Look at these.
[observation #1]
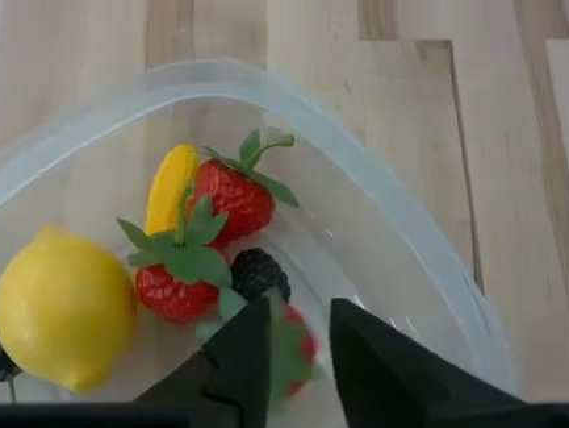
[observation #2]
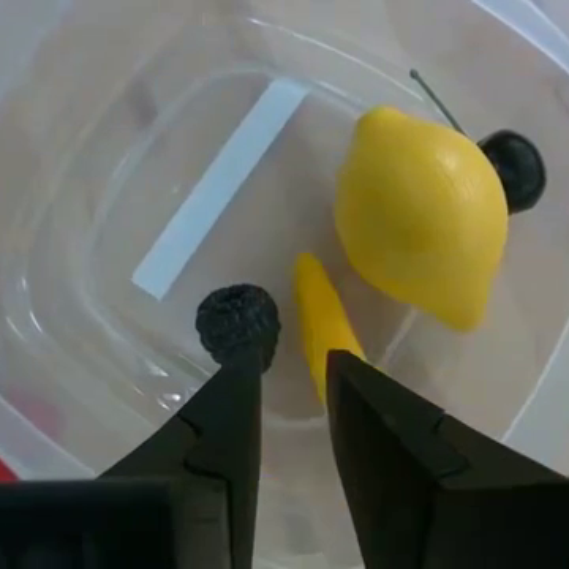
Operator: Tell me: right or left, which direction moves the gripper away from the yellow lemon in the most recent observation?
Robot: left
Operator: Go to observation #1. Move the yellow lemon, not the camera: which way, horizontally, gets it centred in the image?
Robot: right
